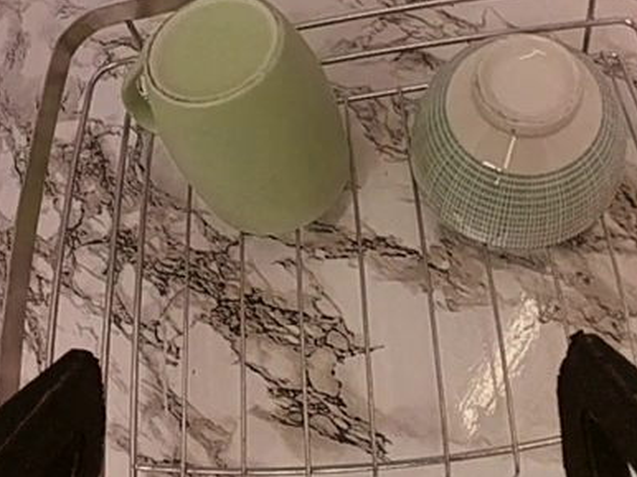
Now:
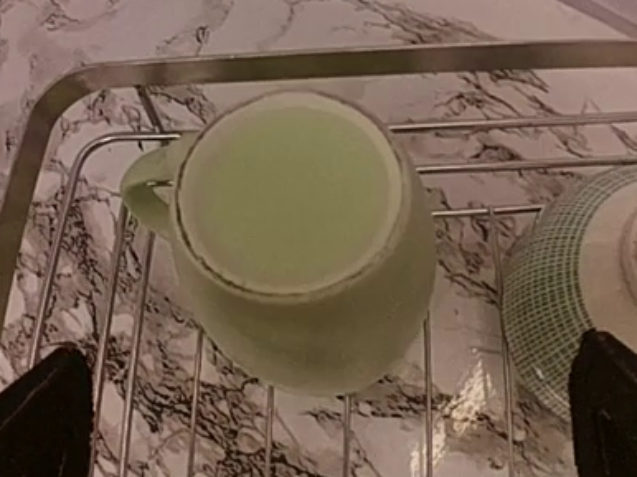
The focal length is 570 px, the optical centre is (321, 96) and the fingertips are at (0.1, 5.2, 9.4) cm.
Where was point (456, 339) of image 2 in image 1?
[387, 194]
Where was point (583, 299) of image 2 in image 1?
[451, 128]
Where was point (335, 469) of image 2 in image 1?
[300, 303]
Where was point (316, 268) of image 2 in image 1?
[227, 83]
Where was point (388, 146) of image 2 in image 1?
[270, 13]
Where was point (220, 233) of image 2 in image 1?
[174, 75]
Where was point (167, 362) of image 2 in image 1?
[170, 240]
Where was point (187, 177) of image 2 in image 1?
[154, 50]
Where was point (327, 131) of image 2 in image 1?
[235, 11]
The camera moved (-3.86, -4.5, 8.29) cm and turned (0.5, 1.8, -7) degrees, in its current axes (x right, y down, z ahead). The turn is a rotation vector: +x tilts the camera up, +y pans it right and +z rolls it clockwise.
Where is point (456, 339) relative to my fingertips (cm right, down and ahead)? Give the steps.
Same point in image 1: (387, 194)
Lens distortion: too large to triangulate
Depth ≈ 22.4 cm
Right of the camera ≈ 5.8 cm
Down from the camera ≈ 10.3 cm
Offset = (right, down, depth) - fingertips = (5.8, 10.3, 22.4) - (0.1, 5.2, 9.4) = (5.7, 5.1, 13.0) cm
Between the fingers? no
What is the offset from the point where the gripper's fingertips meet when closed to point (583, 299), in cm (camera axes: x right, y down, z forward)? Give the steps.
Same point in image 1: (451, 128)
Lens distortion: too large to triangulate
Depth ≈ 16.4 cm
Right of the camera ≈ 8.5 cm
Down from the camera ≈ 6.6 cm
Offset = (right, down, depth) - fingertips = (8.5, 6.6, 16.4) - (0.1, 5.2, 9.4) = (8.4, 1.4, 7.0) cm
Between the fingers? no
